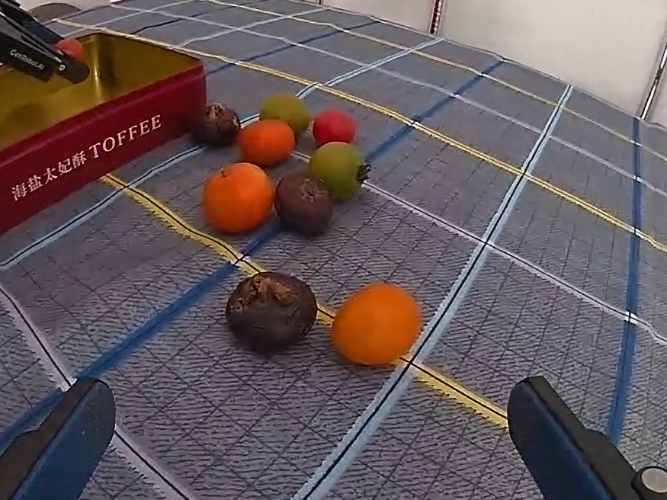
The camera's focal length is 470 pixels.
> In terms of width, is the dark brown wrinkled fruit located at (269, 309) larger than 7 centimetres?
no
> in terms of distance from the camera, is the red fruit located at (333, 126) farther or closer than the dark brown wrinkled fruit located at (269, 309)?
farther
> To reach the dark brown wrinkled fruit located at (269, 309) in this image, which way should the green fruit located at (337, 165) go vertically?
down
> Is the dark brown wrinkled fruit located at (269, 309) down or up from the red fruit located at (333, 126) as it appears in the image?
down
